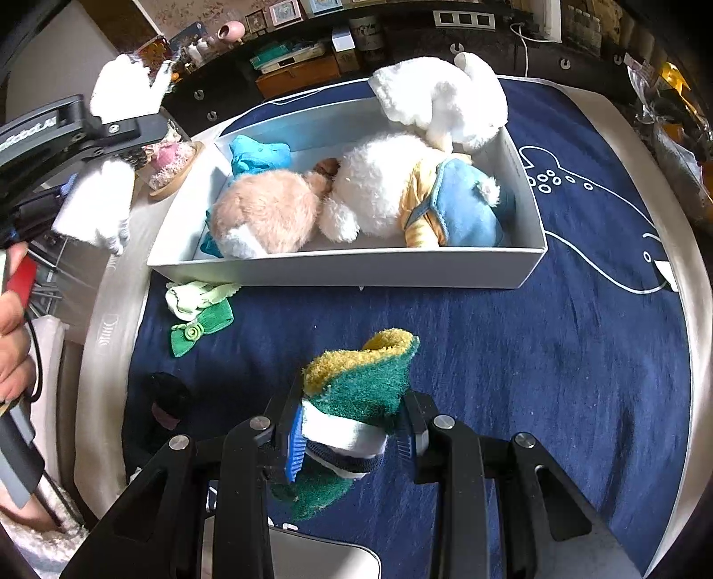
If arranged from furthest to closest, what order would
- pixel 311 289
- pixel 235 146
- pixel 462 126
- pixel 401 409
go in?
pixel 235 146, pixel 311 289, pixel 462 126, pixel 401 409

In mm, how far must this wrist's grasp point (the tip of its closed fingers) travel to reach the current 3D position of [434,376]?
56

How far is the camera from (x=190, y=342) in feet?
0.654

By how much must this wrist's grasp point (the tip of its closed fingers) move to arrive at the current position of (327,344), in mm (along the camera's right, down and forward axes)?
(-14, -9, 49)

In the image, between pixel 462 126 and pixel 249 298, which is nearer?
pixel 462 126

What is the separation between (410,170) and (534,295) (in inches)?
4.48

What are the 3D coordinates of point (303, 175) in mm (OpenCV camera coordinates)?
(-31, -87, 171)

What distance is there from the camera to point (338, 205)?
6.39 inches

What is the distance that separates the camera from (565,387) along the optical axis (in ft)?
0.408

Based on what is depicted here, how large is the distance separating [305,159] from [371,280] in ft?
0.558

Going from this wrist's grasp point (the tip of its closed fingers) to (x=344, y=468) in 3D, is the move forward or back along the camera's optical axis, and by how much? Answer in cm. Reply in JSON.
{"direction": "back", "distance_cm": 3.5}

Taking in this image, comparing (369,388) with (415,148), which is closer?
(369,388)

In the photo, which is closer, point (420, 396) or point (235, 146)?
point (420, 396)

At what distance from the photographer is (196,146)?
34.2 centimetres

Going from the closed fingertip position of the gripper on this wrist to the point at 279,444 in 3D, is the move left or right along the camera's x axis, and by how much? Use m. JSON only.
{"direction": "left", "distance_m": 0.021}

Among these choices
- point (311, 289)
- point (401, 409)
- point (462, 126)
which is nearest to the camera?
point (401, 409)

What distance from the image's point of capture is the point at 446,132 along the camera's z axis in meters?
0.142

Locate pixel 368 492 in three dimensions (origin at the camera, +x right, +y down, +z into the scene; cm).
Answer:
(1.3, 11.5, 13.6)

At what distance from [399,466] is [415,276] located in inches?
4.52

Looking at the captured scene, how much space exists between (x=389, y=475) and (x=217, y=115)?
1442mm

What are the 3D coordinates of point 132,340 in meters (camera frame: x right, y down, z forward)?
(-0.250, 0.045, 0.242)

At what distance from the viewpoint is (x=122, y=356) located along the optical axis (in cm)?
24.0

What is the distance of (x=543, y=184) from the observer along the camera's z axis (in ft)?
0.580

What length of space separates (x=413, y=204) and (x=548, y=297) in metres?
0.110

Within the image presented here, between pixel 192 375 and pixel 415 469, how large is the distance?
0.648ft

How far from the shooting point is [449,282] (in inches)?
6.34

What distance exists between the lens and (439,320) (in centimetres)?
16.5
